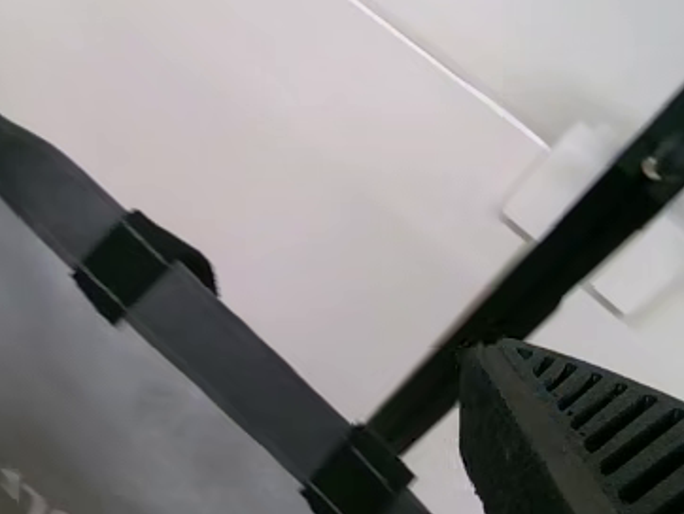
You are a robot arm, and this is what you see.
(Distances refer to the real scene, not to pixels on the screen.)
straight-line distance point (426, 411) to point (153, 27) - 367 millimeters
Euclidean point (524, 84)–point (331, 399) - 295 millimeters
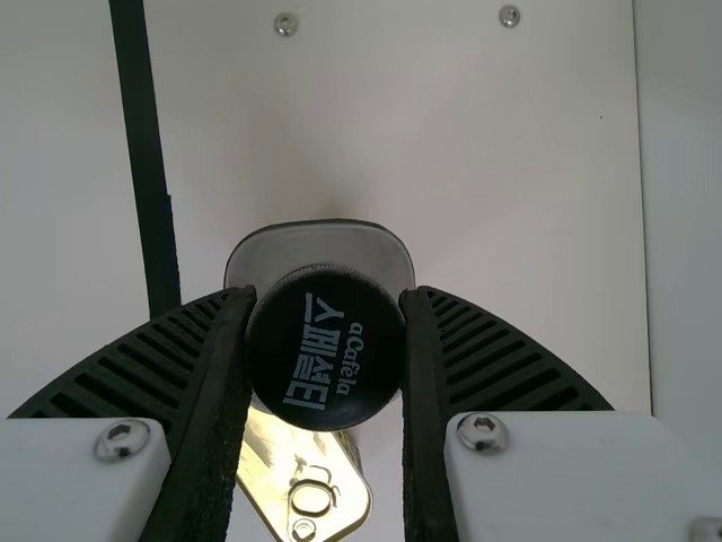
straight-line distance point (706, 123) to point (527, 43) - 111 millimeters
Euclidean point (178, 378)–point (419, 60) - 246 millimeters
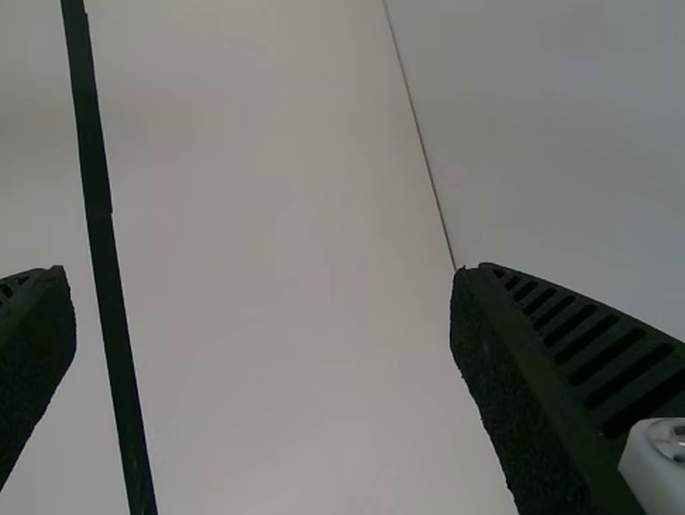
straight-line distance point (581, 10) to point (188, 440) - 415 millimeters
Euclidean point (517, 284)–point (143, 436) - 350 millimeters
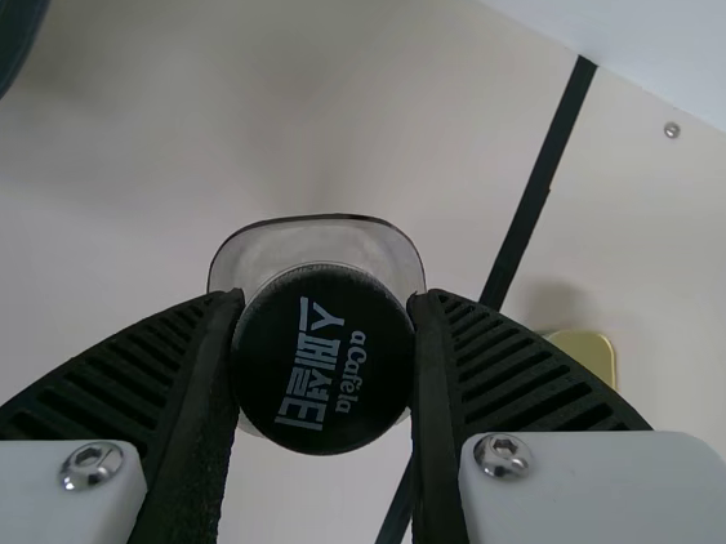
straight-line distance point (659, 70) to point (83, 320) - 463 millimeters
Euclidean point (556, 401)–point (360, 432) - 40 millimeters
